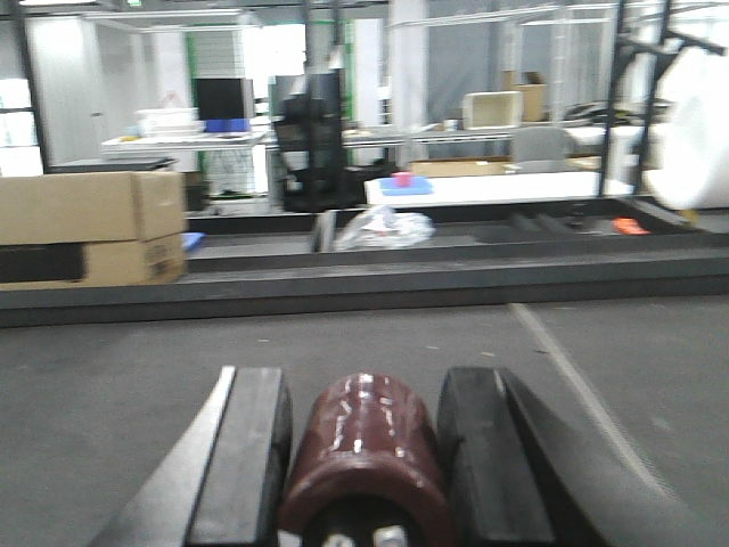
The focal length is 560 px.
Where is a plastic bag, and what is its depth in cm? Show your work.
Location: (378, 227)
Opposite edges: (345, 228), (432, 224)
Size in the image = √((432 − 345)² + (228 − 224)²) = 87 px
Real size ≈ 26.8 cm
Distance from the camera = focal length × real size / size in the image = 560 × 26.8 / 87 = 172.5 cm
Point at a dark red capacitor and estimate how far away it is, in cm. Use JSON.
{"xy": [368, 443], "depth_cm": 9.2}
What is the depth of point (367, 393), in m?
0.112
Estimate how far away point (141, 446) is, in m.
0.723
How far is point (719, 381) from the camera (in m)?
0.800
